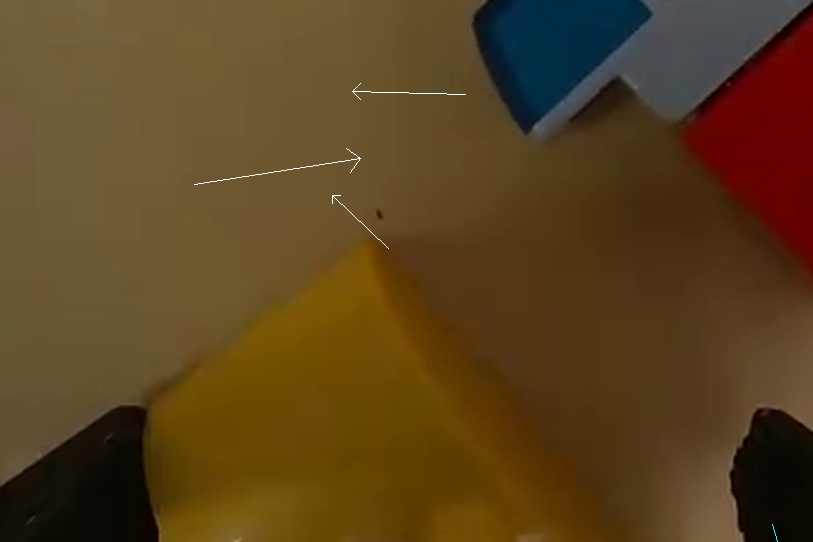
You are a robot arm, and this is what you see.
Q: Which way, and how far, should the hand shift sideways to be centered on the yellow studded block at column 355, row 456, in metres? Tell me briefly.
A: Approximately 0.009 m left.
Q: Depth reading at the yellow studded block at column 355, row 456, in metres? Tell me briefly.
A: The yellow studded block at column 355, row 456 sits about 0.082 m away.
